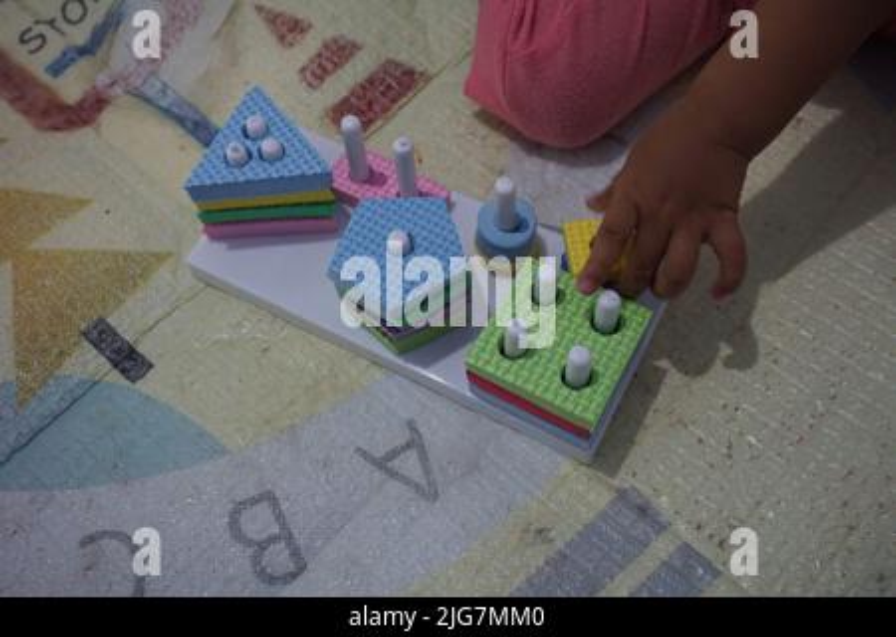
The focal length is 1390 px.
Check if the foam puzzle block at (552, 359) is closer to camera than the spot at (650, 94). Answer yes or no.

Yes.

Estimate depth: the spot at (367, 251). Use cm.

70.7

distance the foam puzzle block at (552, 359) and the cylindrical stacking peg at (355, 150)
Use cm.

16.1

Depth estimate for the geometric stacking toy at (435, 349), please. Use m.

0.744

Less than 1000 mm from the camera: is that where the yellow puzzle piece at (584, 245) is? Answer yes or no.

Yes.

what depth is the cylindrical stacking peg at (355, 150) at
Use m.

0.751

